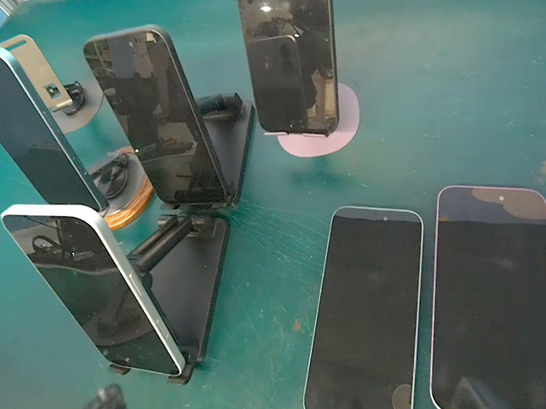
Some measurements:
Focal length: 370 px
If you stood opposite the camera facing the lens, which side is the black phone at 492,318 on, right or left?

left

If I nudge the black phone at 492,318 horizontally to decrease its separation from the gripper, does it move right or left?

left

Would the white-edged phone at 64,238 be on the right or left hand side of a person facing the camera head-on?

right

